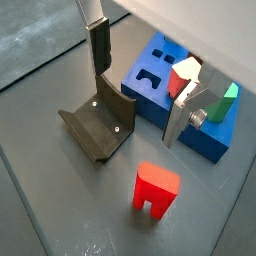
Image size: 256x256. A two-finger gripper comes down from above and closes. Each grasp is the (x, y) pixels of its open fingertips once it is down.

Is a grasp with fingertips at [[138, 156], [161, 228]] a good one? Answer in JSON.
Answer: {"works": true}

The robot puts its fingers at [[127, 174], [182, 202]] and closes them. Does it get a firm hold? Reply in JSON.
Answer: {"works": true}

